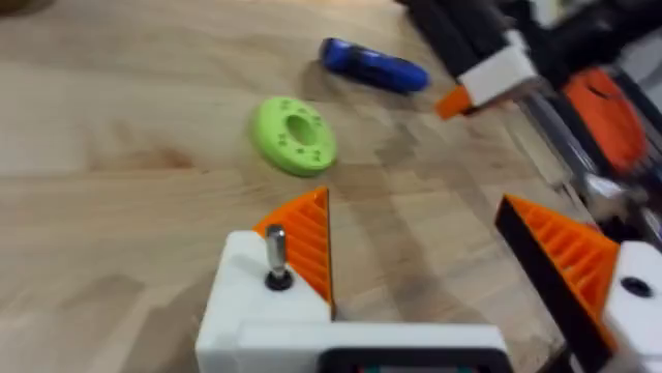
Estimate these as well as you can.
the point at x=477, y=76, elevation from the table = 5.8 inches
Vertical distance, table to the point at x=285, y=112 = 0.8 inches
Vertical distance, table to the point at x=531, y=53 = 7.8 inches
